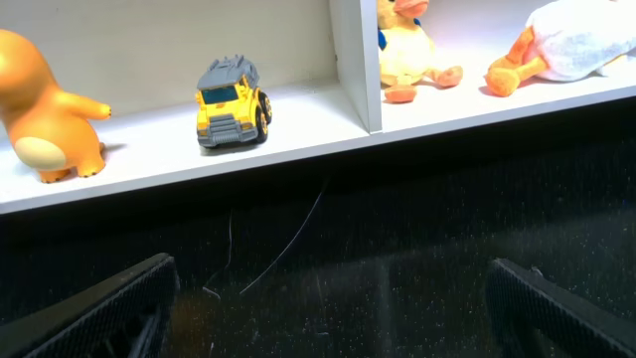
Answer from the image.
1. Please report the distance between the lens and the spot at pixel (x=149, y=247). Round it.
36 cm
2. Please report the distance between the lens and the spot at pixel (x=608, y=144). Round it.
40 cm
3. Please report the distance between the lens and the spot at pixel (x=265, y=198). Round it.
41 cm
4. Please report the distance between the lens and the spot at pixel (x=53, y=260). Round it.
37 cm
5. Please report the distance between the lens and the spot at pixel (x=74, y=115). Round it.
30 cm
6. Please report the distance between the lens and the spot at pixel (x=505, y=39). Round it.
41 cm
